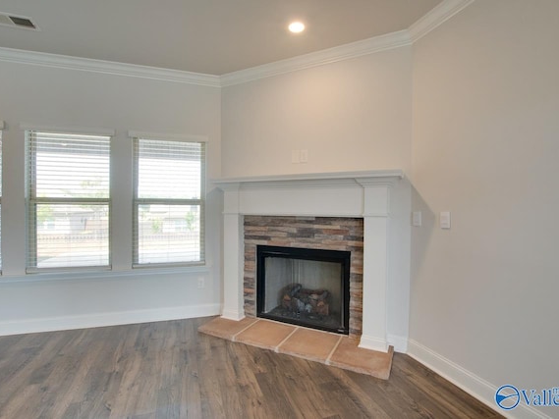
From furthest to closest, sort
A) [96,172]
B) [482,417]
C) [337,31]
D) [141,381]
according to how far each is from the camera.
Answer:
[96,172] > [337,31] > [141,381] > [482,417]

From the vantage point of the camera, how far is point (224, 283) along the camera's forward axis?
3.13 m

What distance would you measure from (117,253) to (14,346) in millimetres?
1086

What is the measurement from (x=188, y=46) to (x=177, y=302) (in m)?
2.57

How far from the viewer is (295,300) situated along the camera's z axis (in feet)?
10.2

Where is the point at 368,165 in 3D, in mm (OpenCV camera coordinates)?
(792, -393, 2592)

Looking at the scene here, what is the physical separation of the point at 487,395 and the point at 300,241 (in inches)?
67.5

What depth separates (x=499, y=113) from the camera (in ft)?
5.86

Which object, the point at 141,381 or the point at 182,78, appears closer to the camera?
the point at 141,381

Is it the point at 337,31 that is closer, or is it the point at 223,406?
the point at 223,406

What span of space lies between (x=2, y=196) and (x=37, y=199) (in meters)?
0.27

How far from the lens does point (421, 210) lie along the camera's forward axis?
2354mm

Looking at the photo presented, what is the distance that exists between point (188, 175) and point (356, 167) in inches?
70.4

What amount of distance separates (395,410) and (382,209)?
137 cm

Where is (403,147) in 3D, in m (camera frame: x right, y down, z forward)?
(1.05, -0.53, 2.49)

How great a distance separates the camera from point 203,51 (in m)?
2.70

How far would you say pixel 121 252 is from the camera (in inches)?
118

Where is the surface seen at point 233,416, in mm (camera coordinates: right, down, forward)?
(-271, 1213, 1700)

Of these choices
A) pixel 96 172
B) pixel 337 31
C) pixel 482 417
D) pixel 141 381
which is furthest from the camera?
pixel 96 172

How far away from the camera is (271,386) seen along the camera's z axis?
2.00 meters

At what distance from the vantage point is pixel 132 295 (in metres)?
3.05

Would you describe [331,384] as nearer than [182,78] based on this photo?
Yes

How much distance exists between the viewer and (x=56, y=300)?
285 cm
